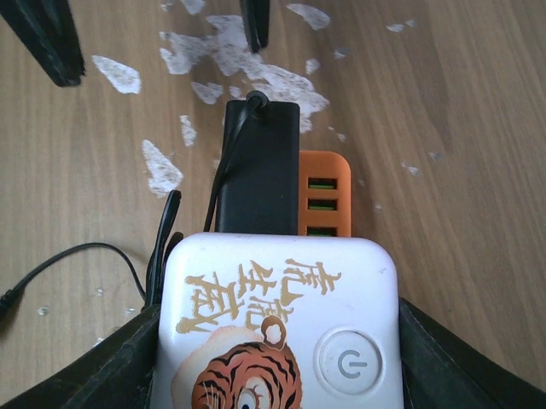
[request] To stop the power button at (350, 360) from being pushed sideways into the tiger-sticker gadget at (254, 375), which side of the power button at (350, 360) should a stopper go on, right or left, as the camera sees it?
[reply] Left.
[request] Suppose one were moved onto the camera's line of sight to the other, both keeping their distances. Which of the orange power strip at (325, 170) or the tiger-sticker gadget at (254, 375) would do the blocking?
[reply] The tiger-sticker gadget.
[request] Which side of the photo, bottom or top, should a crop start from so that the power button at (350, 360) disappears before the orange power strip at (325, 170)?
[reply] Bottom.
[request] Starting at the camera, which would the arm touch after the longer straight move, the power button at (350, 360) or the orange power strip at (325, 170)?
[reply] The orange power strip.
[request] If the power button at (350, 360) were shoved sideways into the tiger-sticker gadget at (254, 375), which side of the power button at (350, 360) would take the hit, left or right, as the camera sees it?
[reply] Left.
